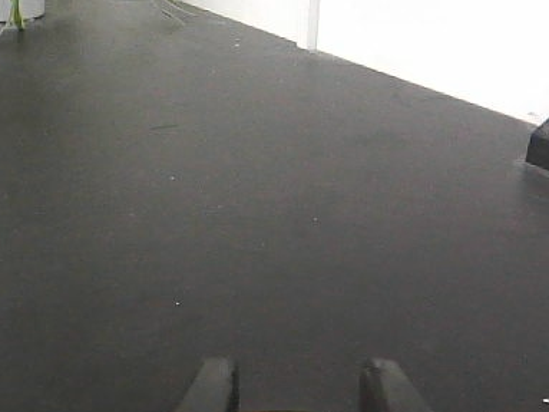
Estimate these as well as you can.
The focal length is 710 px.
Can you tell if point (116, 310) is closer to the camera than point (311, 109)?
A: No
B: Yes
B
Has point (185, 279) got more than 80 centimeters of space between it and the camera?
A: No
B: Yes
A
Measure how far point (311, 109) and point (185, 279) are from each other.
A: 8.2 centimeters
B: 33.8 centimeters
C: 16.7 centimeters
B
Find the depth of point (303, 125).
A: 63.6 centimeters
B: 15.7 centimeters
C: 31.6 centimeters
A
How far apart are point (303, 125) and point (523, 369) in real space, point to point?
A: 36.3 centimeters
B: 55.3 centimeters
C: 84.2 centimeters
A
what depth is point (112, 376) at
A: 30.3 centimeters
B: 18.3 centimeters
A
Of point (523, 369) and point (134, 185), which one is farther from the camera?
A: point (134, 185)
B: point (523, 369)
A
